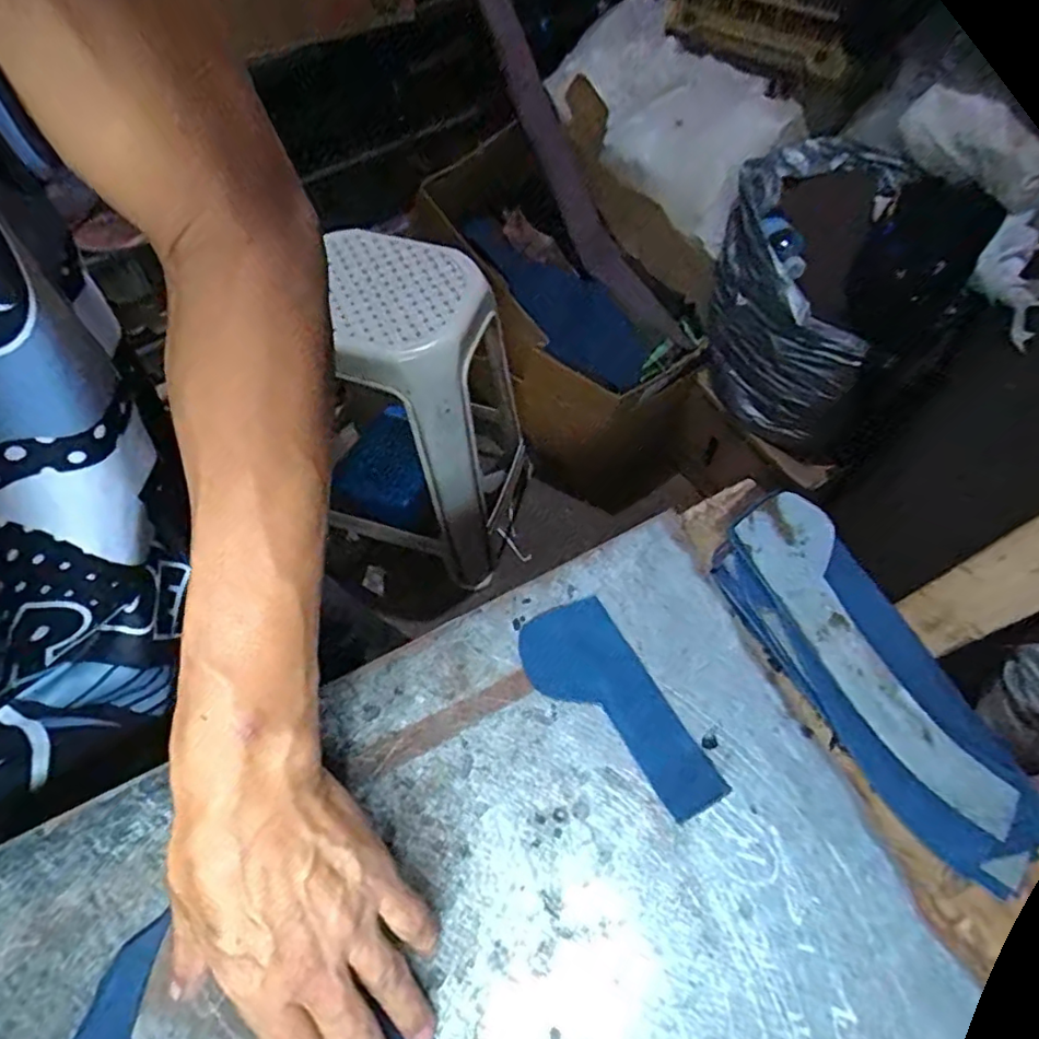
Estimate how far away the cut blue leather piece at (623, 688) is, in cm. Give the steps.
Opposite edges: (544, 612), (689, 819)
Actual size ≈ 14.8 cm
Size in pixels = √((689 - 544)² + (819 - 612)²) = 253 px
Focal length ≈ 630 px
Depth = focal length · actual size / size in pixels = 630 · 14.8 / 253 = 36.9 cm
